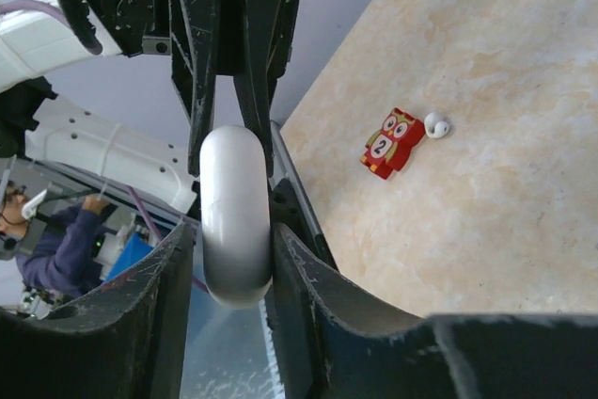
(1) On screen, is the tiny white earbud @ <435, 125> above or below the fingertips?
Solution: Above.
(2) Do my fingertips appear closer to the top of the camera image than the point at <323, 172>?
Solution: No.
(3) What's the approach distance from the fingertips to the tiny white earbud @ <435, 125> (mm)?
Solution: 207 millimetres.
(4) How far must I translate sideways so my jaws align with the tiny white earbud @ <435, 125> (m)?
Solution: 0.189 metres right.
